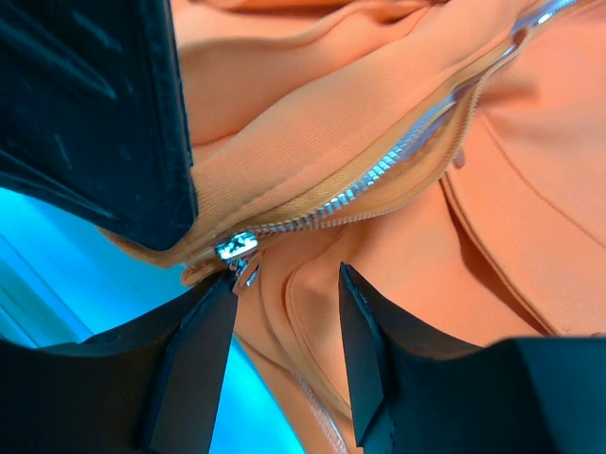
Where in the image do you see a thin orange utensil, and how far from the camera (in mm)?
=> I'd need a view that shows the thin orange utensil, and this one doesn't.
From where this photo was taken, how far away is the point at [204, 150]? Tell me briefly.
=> I'd estimate 126 millimeters.
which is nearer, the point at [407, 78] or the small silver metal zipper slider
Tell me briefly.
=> The small silver metal zipper slider is closest.
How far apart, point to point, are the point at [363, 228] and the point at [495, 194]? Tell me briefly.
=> Looks like 88 millimeters.
